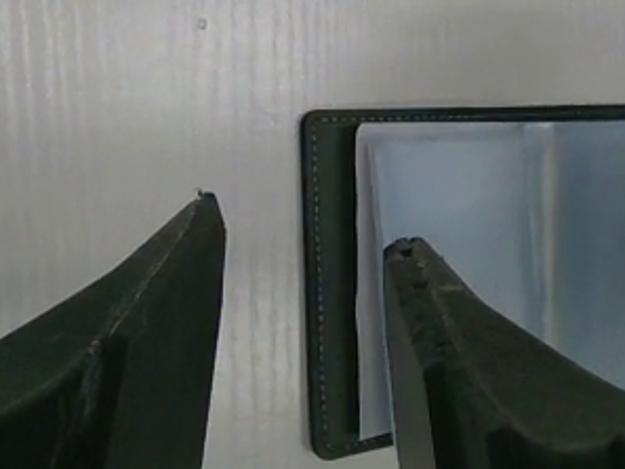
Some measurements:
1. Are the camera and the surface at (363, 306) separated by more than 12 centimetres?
Yes
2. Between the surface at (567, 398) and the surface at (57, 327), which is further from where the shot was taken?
The surface at (57, 327)
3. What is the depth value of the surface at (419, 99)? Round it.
26 centimetres
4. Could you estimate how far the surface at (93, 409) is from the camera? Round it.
8 centimetres
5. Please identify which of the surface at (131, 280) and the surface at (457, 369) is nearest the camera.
The surface at (457, 369)
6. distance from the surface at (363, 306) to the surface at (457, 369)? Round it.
16 centimetres
